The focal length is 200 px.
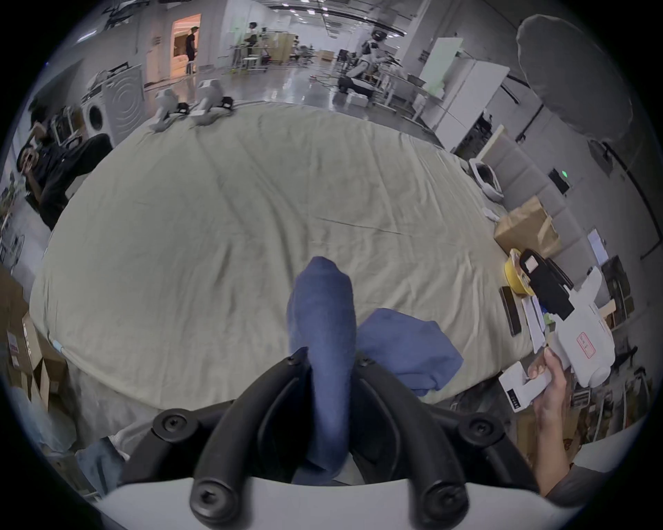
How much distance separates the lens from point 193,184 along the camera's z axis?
1.169ft

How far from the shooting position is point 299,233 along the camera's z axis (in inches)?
14.21

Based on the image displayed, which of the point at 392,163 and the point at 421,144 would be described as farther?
the point at 421,144

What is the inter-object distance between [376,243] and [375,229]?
0.038m

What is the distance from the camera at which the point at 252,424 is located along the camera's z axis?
4.8cm

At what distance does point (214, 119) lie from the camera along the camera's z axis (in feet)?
1.747

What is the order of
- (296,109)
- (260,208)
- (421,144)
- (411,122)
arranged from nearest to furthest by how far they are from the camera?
(260,208) → (296,109) → (421,144) → (411,122)

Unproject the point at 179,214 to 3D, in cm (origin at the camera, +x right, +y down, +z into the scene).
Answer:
(-31.1, -10.6, 31.3)

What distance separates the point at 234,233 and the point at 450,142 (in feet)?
10.719

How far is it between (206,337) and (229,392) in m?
0.085

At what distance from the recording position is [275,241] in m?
0.340

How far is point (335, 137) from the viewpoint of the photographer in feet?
1.983

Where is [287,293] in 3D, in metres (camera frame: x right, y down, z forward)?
(-0.069, 0.043, 0.301)

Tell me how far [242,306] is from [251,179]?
297 millimetres

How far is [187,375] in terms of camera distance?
0.201m

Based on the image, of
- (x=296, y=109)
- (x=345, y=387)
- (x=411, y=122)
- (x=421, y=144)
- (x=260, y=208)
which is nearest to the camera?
(x=345, y=387)

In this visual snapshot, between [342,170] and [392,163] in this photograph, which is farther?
[392,163]

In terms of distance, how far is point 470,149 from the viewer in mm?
2743

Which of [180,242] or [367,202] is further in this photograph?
[367,202]

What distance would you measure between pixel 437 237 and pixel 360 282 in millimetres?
284

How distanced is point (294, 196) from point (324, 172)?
132mm

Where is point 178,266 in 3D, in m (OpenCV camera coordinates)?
(-0.260, 0.002, 0.268)

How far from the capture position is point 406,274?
382 millimetres
